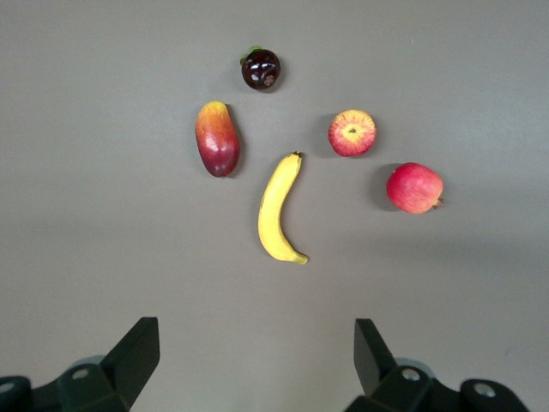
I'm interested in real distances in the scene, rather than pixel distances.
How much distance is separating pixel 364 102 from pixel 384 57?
0.075 meters

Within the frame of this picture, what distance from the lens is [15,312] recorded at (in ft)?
2.306

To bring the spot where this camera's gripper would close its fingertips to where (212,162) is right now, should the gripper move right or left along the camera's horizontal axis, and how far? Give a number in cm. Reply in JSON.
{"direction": "left", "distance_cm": 9.4}

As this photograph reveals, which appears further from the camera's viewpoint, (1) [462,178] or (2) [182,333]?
(2) [182,333]

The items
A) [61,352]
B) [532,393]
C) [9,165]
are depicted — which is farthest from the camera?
[61,352]

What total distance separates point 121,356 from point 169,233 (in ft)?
1.734

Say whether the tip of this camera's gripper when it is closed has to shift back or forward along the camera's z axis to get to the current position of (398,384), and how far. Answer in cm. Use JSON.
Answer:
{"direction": "back", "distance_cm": 6.4}

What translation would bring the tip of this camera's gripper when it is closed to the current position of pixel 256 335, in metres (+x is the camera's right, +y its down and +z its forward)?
(-0.030, 0.178, 0.472)

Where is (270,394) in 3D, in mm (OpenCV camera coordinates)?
(-13, 365, 653)

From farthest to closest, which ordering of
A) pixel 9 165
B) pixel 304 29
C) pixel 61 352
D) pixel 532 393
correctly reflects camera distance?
pixel 61 352 → pixel 9 165 → pixel 532 393 → pixel 304 29

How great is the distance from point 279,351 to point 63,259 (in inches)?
18.47

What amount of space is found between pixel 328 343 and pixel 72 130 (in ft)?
2.037

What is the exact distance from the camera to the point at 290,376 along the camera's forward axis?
25.22 inches

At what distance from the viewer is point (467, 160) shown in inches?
20.80

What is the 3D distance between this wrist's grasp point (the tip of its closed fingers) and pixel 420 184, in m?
0.393

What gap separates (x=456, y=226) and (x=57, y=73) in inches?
29.61

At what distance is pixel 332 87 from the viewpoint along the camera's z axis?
0.538m

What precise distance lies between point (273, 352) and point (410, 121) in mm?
483

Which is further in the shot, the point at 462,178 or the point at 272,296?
the point at 272,296

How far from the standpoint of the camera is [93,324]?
683mm

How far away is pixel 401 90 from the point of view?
524 mm

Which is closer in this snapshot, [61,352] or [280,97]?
[280,97]

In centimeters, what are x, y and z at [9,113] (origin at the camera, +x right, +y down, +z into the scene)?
(-50.8, -18.2, 62.5)

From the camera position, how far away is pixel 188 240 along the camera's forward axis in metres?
0.622

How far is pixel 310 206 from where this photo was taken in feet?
1.898

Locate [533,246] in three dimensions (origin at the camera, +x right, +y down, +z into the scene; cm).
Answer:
(41.7, 6.0, 53.6)

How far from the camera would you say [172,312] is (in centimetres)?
65.2
